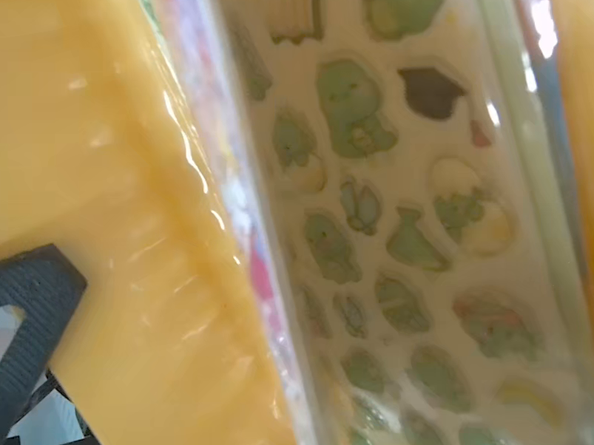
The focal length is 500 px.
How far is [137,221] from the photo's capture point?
0.139m

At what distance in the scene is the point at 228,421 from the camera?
0.157 metres

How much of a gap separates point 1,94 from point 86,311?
5.3 centimetres

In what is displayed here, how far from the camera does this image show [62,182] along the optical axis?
0.133m

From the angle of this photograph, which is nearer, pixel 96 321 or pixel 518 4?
pixel 518 4

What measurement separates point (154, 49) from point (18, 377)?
0.087 m

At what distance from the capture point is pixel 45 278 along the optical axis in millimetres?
128

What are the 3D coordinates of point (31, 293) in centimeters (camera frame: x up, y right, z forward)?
(-1.7, -6.5, 12.7)

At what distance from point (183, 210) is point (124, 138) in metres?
0.024

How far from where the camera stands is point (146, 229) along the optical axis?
14.0 cm

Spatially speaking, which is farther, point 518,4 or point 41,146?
point 41,146

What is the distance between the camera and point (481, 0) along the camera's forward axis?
0.069m

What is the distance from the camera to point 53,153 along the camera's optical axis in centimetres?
13.4

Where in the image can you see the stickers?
[397,197]

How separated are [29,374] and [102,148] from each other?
5.7cm

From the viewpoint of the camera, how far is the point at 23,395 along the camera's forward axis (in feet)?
0.426

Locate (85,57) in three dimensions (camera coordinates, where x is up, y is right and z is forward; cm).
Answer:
(4.0, -5.4, 13.6)
